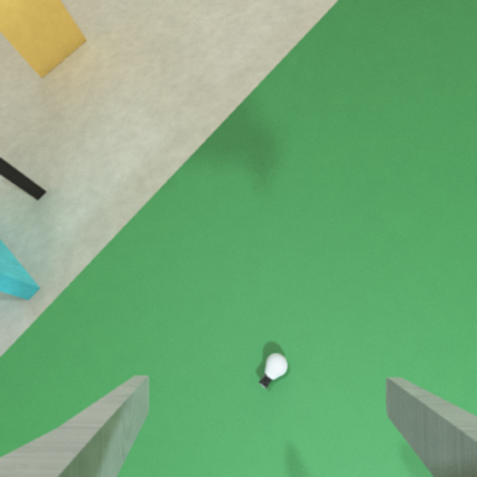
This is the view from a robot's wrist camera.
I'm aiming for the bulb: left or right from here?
Confirmed: right.
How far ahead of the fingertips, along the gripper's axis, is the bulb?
205 millimetres in the pointing direction.
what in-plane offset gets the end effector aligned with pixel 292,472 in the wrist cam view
39 millimetres to the right and 158 millimetres down to line up with pixel 292,472.
